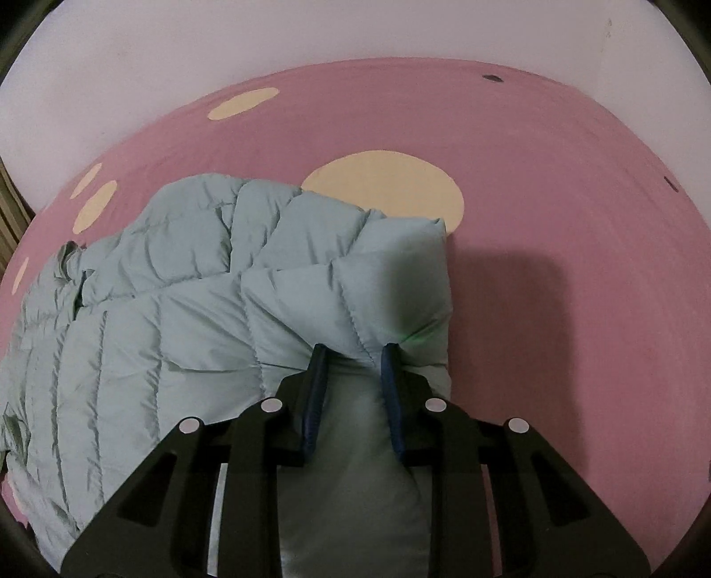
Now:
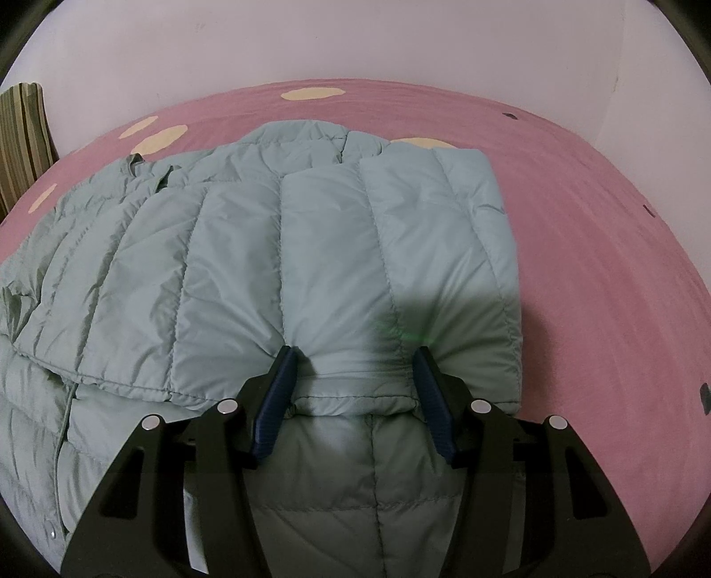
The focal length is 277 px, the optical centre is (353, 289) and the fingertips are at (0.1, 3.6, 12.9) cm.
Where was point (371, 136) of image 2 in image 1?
[267, 188]
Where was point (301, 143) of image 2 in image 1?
[188, 220]
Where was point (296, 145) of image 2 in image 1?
[184, 224]
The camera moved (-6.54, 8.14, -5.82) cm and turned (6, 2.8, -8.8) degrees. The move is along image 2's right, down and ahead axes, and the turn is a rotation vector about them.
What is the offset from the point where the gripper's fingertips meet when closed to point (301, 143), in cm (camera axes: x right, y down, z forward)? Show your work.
In image 1: (188, 220)
Lens distortion: too large to triangulate
Depth by eye ≈ 21.1 cm
Right of the camera ≈ -4.5 cm
Down from the camera ≈ -12.5 cm
From the fingertips = (right, down, depth) − fingertips = (-4.5, -12.5, 21.1) − (0.1, 3.6, 12.9) = (-4.6, -16.1, 8.2) cm
Between the fingers? no
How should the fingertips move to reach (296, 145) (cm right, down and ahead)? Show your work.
In image 1: (184, 224)
Lens distortion: too large to triangulate
Depth by eye ≈ 20.9 cm
Right of the camera ≈ -4.8 cm
Down from the camera ≈ -12.3 cm
From the fingertips = (right, down, depth) − fingertips = (-4.8, -12.3, 20.9) − (0.1, 3.6, 12.9) = (-4.9, -15.9, 8.0) cm
Between the fingers? no
